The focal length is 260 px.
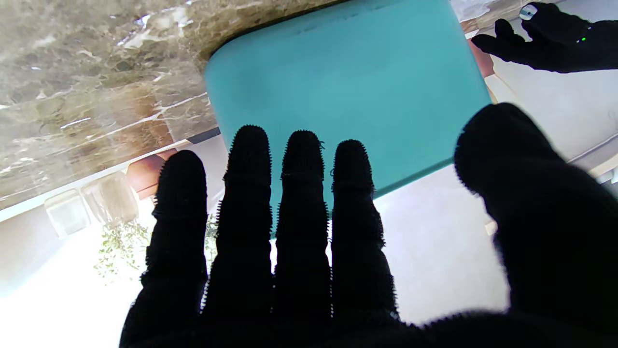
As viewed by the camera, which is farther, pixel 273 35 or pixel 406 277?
pixel 406 277

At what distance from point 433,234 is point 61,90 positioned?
659 millimetres

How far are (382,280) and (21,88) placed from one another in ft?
0.720

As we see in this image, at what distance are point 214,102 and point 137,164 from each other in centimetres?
37.7

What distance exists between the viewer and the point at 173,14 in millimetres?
144

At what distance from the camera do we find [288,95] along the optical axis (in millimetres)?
189

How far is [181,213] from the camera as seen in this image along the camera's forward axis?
0.103 m

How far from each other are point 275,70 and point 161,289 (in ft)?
0.499

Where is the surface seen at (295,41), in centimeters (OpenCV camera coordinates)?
(-0.3, -9.5, 19.1)

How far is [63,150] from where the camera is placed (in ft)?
0.889

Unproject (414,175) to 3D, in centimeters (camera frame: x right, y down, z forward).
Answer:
(8.5, 0.2, 19.7)

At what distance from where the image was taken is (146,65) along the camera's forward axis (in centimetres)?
18.2

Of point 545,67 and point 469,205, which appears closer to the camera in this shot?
point 545,67

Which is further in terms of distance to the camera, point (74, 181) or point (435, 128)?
point (74, 181)

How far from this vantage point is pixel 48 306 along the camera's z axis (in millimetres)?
480

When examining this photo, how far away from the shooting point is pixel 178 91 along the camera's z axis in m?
0.246

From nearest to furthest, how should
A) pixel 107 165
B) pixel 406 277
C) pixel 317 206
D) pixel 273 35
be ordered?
pixel 317 206 → pixel 273 35 → pixel 107 165 → pixel 406 277

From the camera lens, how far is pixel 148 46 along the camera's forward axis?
162 mm

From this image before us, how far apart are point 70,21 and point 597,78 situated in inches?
41.41

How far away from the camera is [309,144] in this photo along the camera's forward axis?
0.109m

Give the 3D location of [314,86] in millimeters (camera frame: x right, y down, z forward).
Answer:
(10, -62, 192)

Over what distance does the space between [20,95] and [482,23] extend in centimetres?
65.6

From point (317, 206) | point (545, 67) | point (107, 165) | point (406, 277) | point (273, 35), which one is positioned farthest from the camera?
point (406, 277)
